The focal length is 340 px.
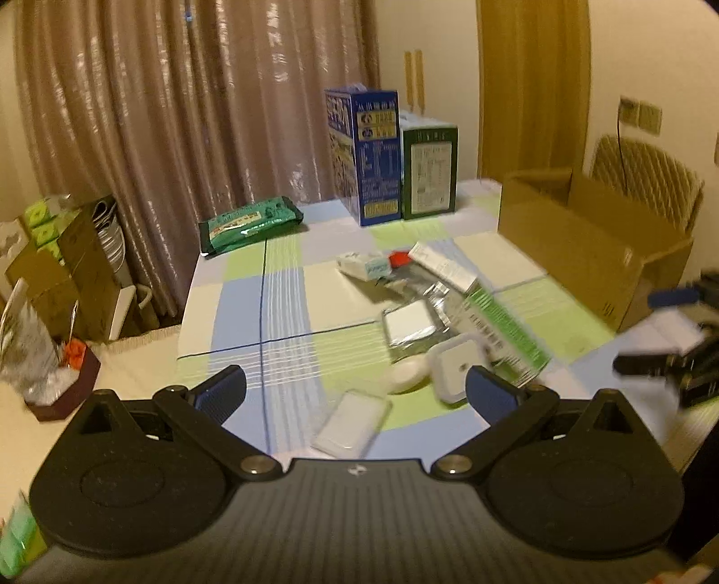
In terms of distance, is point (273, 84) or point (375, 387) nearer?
point (375, 387)

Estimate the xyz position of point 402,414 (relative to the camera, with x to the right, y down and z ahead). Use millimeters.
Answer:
(48, 135, 338)

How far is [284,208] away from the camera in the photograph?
68.4 centimetres

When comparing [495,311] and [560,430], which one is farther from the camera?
[495,311]

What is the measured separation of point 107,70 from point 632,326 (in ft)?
6.325

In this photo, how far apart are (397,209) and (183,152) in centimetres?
114.8

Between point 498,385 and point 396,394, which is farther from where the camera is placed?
point 396,394

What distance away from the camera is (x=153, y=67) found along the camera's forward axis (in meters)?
1.029

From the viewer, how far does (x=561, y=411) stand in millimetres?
78

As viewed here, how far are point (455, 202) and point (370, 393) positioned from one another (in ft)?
1.865

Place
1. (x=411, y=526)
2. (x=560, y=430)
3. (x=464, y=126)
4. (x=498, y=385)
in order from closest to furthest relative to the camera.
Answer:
(x=411, y=526), (x=560, y=430), (x=498, y=385), (x=464, y=126)

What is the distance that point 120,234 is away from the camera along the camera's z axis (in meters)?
1.235

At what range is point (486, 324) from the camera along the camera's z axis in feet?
1.109

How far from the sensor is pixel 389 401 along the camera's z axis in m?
0.353

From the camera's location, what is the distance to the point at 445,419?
325 mm

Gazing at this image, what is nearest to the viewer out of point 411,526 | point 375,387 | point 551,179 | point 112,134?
point 411,526

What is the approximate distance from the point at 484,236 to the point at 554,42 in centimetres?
74.7

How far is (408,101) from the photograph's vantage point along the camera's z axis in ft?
3.724

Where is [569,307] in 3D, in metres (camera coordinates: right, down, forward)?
(0.331, 0.030, 0.448)

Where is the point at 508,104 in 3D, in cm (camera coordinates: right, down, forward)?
(43.3, -52.1, 78.3)

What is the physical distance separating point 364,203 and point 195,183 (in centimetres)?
110.2

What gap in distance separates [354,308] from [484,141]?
66.6 centimetres

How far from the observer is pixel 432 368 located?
33.6 centimetres
